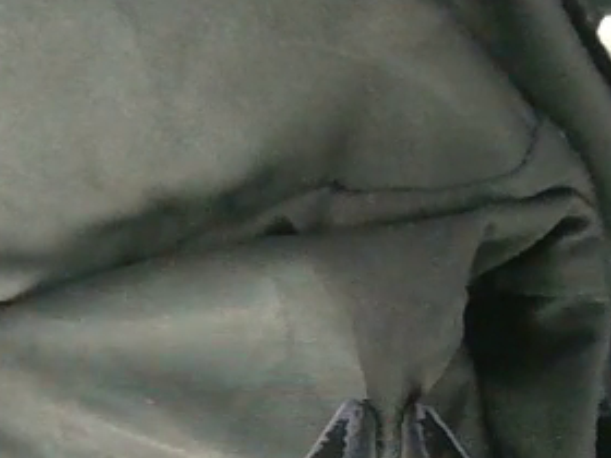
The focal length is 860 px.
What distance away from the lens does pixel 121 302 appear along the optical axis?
18.2 cm

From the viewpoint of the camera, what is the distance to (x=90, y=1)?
13.7cm

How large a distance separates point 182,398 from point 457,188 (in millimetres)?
83

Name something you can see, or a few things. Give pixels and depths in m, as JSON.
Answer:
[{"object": "cloth", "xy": [125, 107], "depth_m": 0.156}]

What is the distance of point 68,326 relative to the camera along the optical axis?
19.3 centimetres

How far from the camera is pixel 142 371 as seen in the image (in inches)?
7.51

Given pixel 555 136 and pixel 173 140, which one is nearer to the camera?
pixel 555 136

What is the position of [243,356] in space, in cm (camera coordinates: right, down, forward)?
(-1.2, 2.6, 17.4)

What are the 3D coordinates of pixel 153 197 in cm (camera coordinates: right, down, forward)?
(-2.9, -0.6, 17.1)

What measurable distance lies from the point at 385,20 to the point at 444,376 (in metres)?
0.061

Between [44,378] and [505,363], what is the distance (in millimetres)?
110

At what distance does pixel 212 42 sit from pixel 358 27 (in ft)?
0.080

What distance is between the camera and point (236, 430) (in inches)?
7.36

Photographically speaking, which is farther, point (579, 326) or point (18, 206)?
point (18, 206)

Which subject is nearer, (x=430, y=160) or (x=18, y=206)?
(x=430, y=160)

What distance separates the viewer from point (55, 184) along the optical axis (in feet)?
0.584

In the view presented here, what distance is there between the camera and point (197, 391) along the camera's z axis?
0.187 metres

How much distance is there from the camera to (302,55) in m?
0.136
